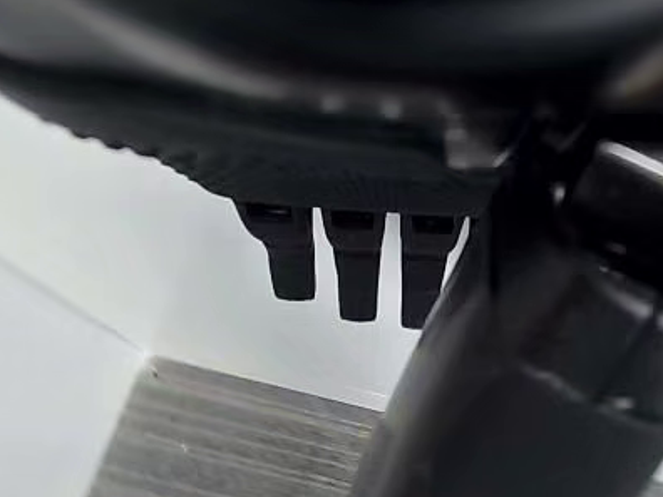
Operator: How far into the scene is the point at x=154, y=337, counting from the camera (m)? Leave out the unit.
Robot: 0.568
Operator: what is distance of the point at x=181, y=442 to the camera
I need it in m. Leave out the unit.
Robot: 0.635
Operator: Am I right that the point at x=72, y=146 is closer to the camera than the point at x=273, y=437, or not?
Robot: yes
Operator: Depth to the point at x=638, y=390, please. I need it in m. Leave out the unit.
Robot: 0.046
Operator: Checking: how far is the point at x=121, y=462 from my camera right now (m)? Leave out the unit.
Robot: 0.634
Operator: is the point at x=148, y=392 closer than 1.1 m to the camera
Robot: yes
